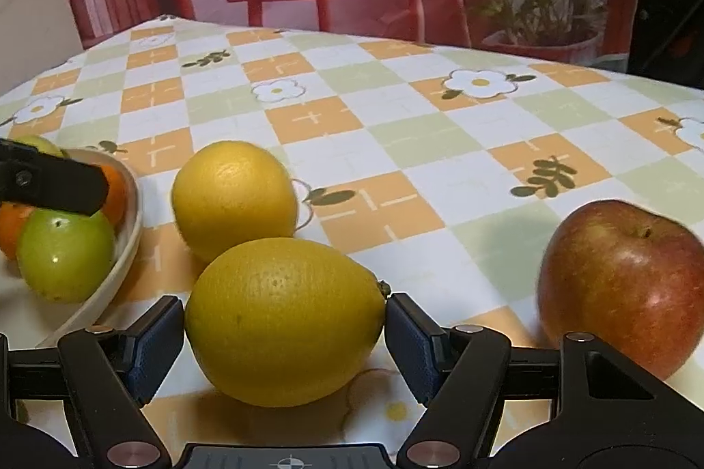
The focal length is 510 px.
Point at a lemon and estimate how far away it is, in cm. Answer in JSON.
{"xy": [285, 320], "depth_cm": 12.2}
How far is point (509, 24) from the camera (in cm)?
97.2
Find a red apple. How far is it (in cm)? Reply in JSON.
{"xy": [627, 286], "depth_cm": 12.0}
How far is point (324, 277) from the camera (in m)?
0.130
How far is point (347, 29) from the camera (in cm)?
92.7
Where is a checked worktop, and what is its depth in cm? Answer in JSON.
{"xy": [445, 132], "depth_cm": 30.8}
